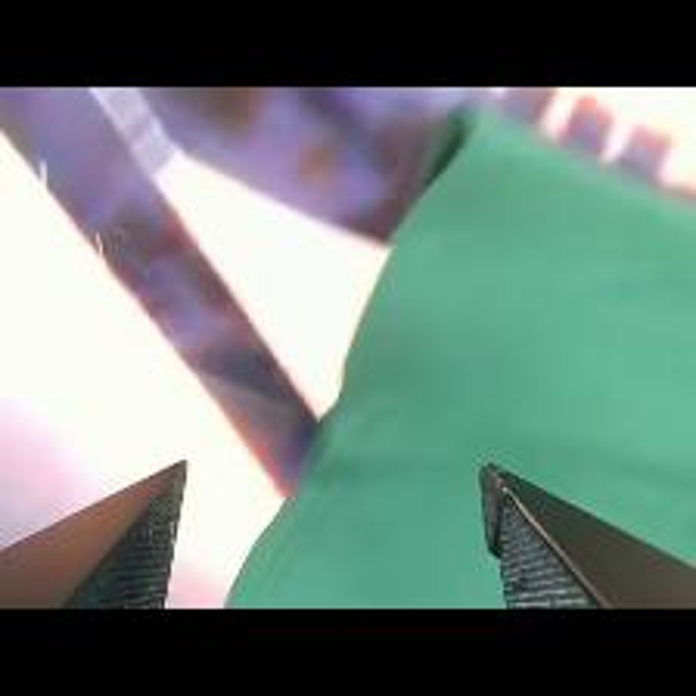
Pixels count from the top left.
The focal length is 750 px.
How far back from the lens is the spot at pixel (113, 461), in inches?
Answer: about 11.7 inches
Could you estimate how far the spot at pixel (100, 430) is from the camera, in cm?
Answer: about 29.3 centimetres
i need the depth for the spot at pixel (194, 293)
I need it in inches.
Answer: about 11.4 inches
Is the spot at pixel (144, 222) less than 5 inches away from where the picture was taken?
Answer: no
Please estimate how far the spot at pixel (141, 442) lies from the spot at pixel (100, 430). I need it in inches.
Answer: about 0.7 inches
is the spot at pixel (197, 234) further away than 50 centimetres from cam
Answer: no
